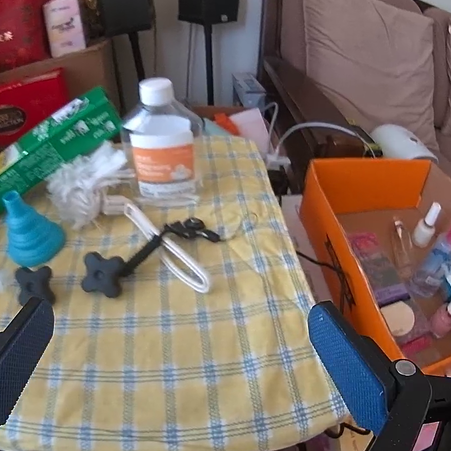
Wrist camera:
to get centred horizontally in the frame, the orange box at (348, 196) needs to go left.
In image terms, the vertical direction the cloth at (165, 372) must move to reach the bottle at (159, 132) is up.
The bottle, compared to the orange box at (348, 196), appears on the left side in the image.
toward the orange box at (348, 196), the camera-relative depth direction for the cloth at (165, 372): farther
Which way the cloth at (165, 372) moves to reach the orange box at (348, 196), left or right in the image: right.
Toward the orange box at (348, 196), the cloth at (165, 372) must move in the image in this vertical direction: up.
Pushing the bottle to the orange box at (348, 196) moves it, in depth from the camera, farther
